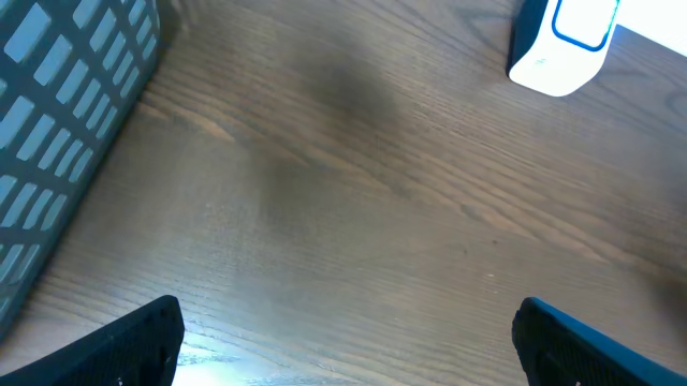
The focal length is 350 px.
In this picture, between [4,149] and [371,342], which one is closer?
[4,149]

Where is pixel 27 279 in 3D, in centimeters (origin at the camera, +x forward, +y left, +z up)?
(25.4, 23.5, -6.3)

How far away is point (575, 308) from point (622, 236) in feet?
0.379

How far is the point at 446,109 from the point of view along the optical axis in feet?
1.304

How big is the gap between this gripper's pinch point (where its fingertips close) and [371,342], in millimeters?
259

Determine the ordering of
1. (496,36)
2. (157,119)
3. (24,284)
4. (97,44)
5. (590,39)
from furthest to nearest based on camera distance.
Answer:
(496,36), (590,39), (157,119), (24,284), (97,44)

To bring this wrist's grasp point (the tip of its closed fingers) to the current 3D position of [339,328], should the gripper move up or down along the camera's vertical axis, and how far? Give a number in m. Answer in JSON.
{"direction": "down", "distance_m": 0.092}

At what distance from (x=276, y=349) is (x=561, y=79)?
1.405ft

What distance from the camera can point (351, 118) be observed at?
368mm

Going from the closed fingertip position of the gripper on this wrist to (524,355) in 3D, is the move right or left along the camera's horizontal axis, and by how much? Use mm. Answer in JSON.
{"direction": "right", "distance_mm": 48}

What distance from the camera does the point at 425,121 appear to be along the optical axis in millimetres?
388

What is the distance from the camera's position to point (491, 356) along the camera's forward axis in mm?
355

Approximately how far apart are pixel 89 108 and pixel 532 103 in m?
0.452

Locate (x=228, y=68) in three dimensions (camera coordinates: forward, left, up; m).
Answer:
(0.346, 0.118, 0.126)

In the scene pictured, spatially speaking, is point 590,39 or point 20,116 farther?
point 590,39

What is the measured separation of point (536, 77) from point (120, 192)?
18.05 inches

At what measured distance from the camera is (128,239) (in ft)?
0.973

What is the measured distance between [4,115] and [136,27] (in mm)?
120

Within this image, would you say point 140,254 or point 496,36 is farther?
point 496,36

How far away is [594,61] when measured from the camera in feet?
1.247

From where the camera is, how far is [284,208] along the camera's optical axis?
0.334 metres

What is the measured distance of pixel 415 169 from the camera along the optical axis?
37.4cm

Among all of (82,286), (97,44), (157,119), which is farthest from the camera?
(157,119)

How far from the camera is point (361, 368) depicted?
32.3 cm

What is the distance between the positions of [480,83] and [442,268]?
0.742 ft

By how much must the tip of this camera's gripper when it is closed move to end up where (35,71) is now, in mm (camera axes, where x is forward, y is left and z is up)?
(70, 148, 93)

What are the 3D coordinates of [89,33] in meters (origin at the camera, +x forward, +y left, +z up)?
(0.195, 0.145, 0.091)
